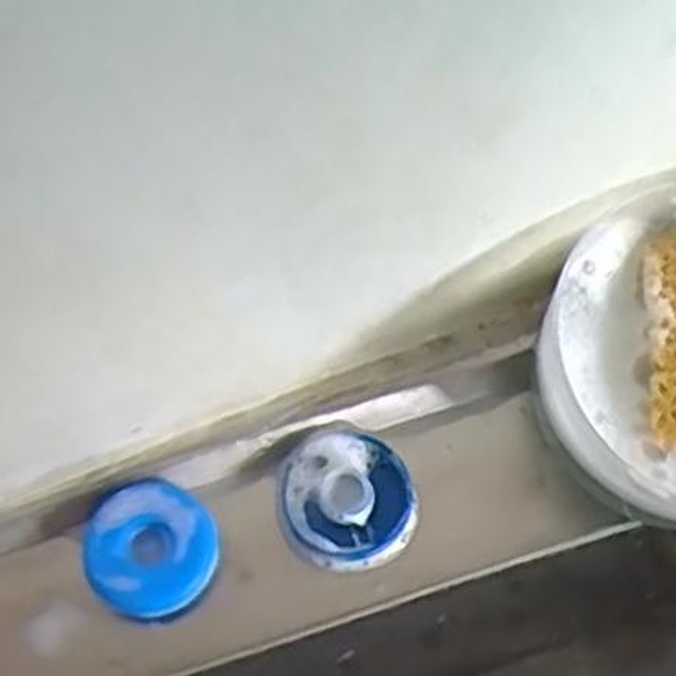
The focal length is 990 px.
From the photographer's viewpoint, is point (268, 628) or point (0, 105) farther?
point (268, 628)

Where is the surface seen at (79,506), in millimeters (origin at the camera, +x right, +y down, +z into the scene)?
(-114, 75, 439)

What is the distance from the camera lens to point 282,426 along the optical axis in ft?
1.48

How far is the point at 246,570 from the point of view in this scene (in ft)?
1.42

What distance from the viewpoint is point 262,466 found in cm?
44.7

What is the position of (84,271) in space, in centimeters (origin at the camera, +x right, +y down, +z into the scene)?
(-8.1, -2.1, 31.9)

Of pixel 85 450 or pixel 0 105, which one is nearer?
pixel 0 105

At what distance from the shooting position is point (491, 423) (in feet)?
1.52

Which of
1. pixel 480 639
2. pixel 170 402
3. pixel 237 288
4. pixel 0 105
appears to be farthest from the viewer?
pixel 480 639

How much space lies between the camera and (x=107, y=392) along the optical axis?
1.261 feet

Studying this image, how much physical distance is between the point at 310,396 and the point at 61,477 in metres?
0.11

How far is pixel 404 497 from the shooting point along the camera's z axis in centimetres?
43.5

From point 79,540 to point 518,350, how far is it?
0.21 meters

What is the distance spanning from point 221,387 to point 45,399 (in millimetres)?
78

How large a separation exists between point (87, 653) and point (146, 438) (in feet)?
0.30

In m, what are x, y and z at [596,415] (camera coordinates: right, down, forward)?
(0.109, 0.033, 0.416)

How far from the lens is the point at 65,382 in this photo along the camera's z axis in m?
0.37

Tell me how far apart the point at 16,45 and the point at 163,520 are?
0.911 ft

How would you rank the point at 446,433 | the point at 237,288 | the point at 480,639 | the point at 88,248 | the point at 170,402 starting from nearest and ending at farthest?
the point at 88,248, the point at 237,288, the point at 170,402, the point at 446,433, the point at 480,639

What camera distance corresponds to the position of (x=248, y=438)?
44.9cm

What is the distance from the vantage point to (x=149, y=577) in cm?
41.5

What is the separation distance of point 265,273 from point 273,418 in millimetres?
113

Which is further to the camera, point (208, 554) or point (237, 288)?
point (208, 554)
